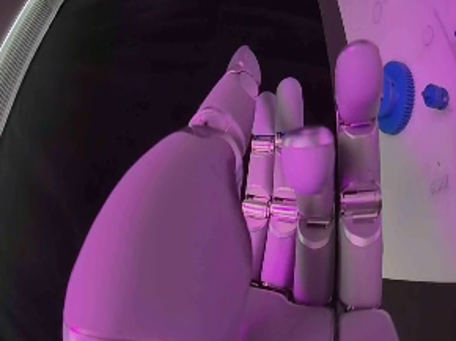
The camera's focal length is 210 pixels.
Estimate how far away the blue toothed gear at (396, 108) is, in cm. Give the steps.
Real span ≈ 5.7 cm
Edge pixels: (393, 134), (402, 63)
Span in the image = √((402 - 393)² + (134 - 63)²) = 72 px
Depth = focal length · real span / span in the image = 210 · 5.7 / 72 = 16.6 cm
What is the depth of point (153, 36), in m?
0.912
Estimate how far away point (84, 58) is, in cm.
99.6
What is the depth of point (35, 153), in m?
0.874
